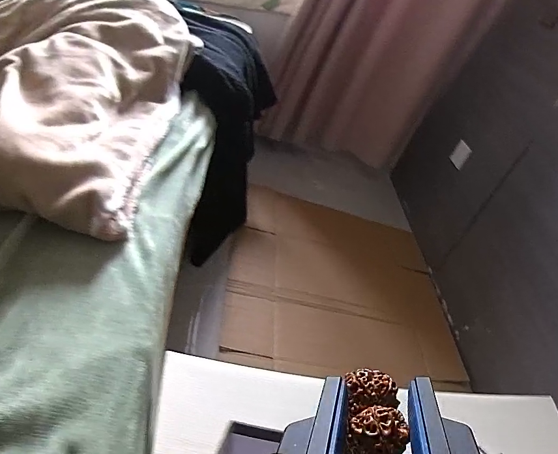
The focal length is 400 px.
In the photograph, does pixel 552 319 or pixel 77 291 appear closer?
pixel 77 291

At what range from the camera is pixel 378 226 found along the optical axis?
1.443 metres

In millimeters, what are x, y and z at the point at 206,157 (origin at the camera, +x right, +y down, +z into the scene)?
(-122, -115, 654)

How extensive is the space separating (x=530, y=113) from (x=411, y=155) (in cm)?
69.4

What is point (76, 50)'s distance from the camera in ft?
1.554

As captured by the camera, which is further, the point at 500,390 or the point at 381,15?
the point at 381,15

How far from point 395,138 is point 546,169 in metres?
0.802

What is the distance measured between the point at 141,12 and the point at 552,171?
3.338ft

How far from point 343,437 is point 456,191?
1.329 metres

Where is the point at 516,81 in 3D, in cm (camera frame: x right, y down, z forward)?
(74.2, -51.5, 109.6)

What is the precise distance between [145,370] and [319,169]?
140.0cm

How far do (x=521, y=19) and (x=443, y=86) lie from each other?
45.0 cm

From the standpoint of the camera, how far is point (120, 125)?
50.0 cm

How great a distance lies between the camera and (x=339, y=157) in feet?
5.779

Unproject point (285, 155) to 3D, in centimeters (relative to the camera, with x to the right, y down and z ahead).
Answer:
(1.8, -29.2, 163.3)

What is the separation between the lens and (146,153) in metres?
0.479

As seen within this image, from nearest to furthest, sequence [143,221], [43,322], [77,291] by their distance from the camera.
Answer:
[43,322]
[77,291]
[143,221]

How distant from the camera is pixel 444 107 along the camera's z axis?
1493mm

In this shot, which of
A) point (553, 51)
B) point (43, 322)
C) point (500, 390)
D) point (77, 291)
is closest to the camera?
point (43, 322)

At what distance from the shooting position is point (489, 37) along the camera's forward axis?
4.250ft

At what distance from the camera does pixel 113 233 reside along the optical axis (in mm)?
363

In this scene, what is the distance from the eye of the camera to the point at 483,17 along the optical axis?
4.199ft

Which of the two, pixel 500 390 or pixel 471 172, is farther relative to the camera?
pixel 471 172
